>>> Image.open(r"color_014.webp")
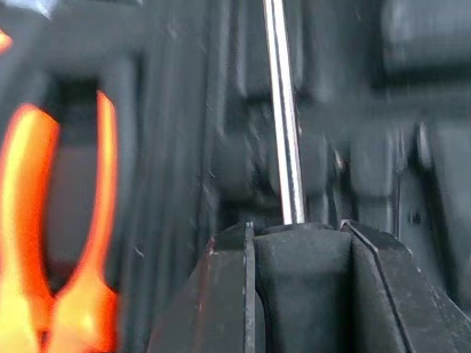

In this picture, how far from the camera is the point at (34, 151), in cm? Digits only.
14.9
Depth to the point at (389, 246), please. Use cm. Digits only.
8.2
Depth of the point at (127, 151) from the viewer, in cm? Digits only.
13.8
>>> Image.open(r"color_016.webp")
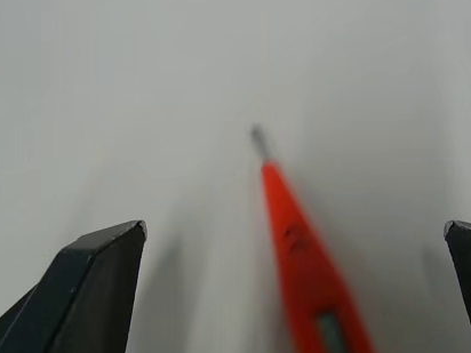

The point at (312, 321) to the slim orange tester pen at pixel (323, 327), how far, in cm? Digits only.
0.3
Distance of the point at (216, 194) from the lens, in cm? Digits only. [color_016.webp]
14.1
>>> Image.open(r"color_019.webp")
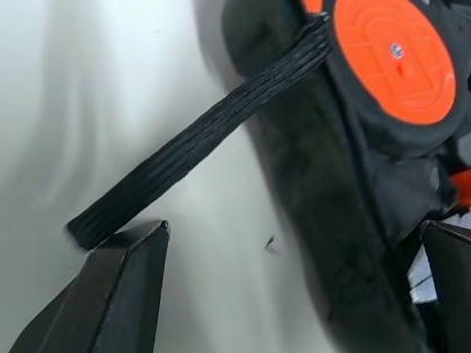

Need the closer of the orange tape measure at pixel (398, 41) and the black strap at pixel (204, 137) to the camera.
black strap
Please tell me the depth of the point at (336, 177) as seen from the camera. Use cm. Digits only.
10.5
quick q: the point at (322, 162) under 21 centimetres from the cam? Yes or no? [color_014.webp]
Yes.
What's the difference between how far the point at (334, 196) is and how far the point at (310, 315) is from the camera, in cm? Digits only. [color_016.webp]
3.1
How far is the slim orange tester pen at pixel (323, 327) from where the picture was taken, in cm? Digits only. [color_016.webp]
10.3
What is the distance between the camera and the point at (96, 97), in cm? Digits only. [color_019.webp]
11.2
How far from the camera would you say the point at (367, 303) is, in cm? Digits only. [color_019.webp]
10.4
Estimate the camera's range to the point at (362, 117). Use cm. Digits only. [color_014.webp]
12.7
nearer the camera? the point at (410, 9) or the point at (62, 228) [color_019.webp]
point at (62, 228)
